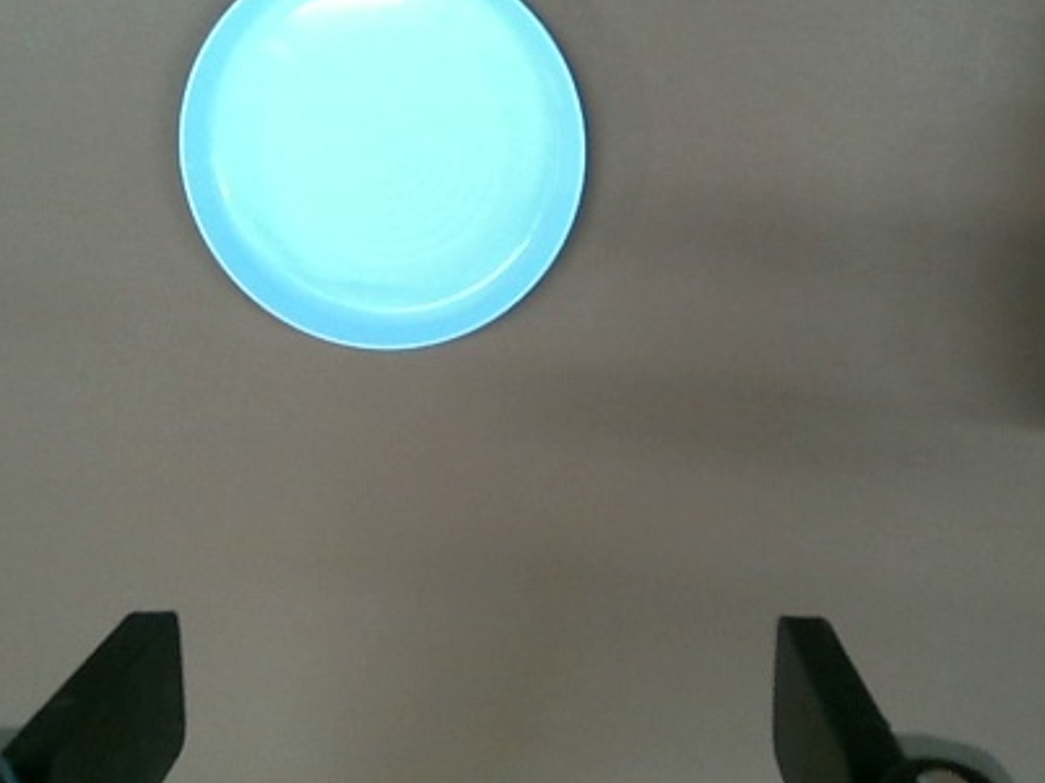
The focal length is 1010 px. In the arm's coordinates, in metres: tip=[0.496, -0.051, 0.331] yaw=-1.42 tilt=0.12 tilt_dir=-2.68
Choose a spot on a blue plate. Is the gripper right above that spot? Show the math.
Blue plate: at (386, 123)
Going straight down, the gripper lands at: (495, 290)
Gap right in the image ≈ -0.049 m
Gap up in the image ≈ 0.079 m
Image right, in the arm's axes = (cos(yaw), sin(yaw)) = (cos(-1.42), sin(-1.42)) = (0.150, -0.989)
Image up, in the arm's axes = (-sin(yaw), cos(yaw)) = (0.989, 0.150)
Move = gap right · image right + gap up · image up = -0.049 · (0.150, -0.989) + 0.079 · (0.989, 0.150) = (0.071, 0.060) m
New position = tip + move = (0.496, -0.051) + (0.071, 0.060) = (0.567, 0.009) m
Length of the move = √(0.071² + 0.060²) = 0.093 m
Lined up (within 0.02 m)? 0.093 ≥ 0.02, so no
